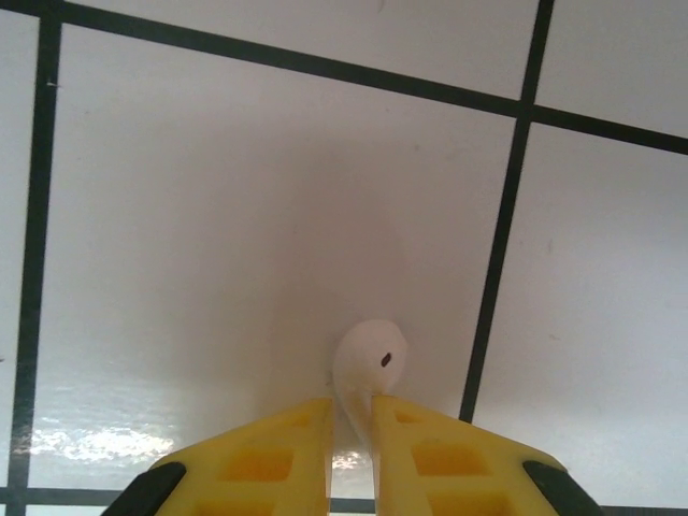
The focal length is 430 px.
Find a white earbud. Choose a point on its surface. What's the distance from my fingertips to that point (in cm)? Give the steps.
Where the fingertips would meet: at (353, 419), depth ~ 9.3 cm
White earbud: at (368, 360), depth ~ 9.8 cm
Ahead = object depth - fingertip depth = 9.8 - 9.3 = 0.5 cm
Right of the fingertips ~ 0.4 cm
Down from the fingertips ~ -1.2 cm
Straight-line distance = sqrt(ahead**2 + right**2 + down**2) = sqrt(0.5**2 + 0.4**2 + (-1.2)**2) = 1.4 cm
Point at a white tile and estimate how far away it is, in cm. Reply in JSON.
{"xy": [216, 238], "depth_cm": 9.0}
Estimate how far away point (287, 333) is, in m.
0.10
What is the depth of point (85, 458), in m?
0.09
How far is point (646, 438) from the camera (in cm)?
11.6
